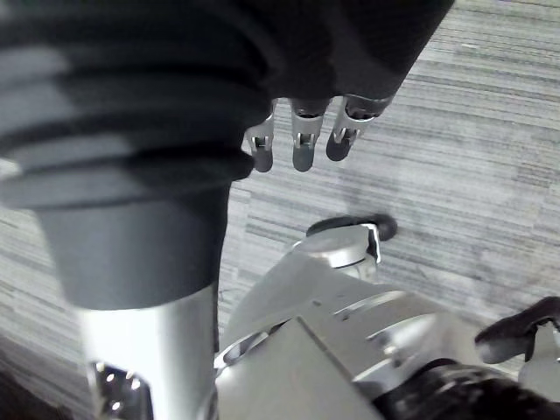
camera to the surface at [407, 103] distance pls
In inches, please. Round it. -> 20 inches
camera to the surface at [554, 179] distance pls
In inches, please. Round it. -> 18 inches
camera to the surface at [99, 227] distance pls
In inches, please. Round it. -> 2 inches
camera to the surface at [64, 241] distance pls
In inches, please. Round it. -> 2 inches
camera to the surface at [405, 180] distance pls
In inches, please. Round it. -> 21 inches
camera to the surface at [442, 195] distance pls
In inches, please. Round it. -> 20 inches
